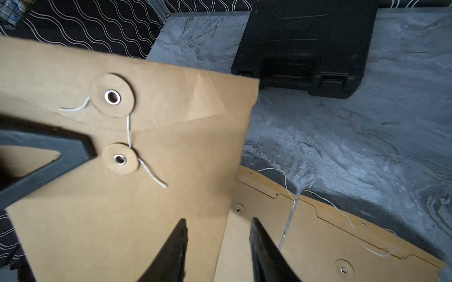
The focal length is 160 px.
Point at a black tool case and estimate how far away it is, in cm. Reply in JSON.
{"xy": [303, 47], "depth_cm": 29.5}
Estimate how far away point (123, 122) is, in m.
0.104
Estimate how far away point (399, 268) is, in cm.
21.6
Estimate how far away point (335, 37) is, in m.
0.276
